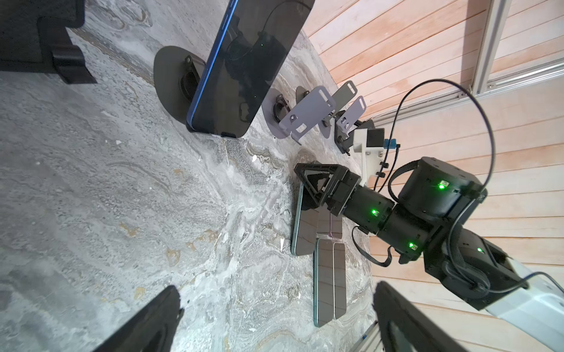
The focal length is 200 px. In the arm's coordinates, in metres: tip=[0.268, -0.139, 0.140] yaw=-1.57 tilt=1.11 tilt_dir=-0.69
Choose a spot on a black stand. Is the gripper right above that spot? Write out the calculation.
Black stand: pixel (177, 67)
Going straight down, the gripper lands at: (161, 271)
Gap right in the image ≈ -0.018 m, ignoring height (the point only appears right of the landing spot because of the viewpoint)
Gap up in the image ≈ 0.183 m
Image right, in the arm's axes = (cos(yaw), sin(yaw)) = (cos(-1.57), sin(-1.57)) = (0.001, -1.000)
Image up, in the arm's axes = (-sin(yaw), cos(yaw)) = (1.000, 0.001)
Move = gap right × image right + gap up × image up = -0.018 × (0.001, -1.000) + 0.183 × (1.000, 0.001) = (0.183, 0.018) m
Goal = tip + move = (0.268, -0.139) + (0.183, 0.018) = (0.451, -0.121) m
Length of the move = √(0.183² + 0.018²) = 0.184 m
Lined up (within 0.02 m)? 0.184 ≥ 0.02, so no
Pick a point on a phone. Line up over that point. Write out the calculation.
Phone: pixel (261, 25)
Going straight down, the gripper lands at: (161, 271)
Gap right in the image ≈ -0.001 m
Gap up in the image ≈ 0.173 m
Image right, in the arm's axes = (cos(yaw), sin(yaw)) = (cos(-1.57), sin(-1.57)) = (0.001, -1.000)
Image up, in the arm's axes = (-sin(yaw), cos(yaw)) = (1.000, 0.001)
Move = gap right × image right + gap up × image up = -0.001 × (0.001, -1.000) + 0.173 × (1.000, 0.001) = (0.173, 0.001) m
Goal = tip + move = (0.268, -0.139) + (0.173, 0.001) = (0.441, -0.138) m
Length of the move = √(0.173² + 0.001²) = 0.173 m
Lined up already (within 0.02 m)? 0.173 ≥ 0.02, so no
